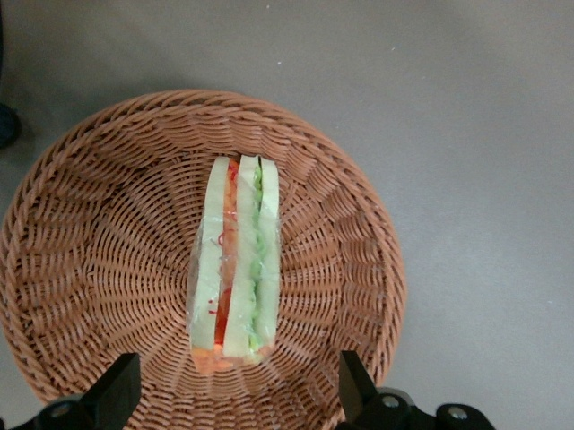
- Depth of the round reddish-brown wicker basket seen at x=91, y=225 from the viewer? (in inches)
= 11
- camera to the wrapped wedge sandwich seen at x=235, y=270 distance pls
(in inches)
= 8
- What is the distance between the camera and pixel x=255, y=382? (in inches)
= 12
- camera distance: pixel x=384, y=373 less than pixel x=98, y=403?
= No
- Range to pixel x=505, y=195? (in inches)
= 12
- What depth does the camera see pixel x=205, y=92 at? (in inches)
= 9
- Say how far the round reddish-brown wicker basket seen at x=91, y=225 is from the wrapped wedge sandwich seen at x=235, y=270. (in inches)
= 6
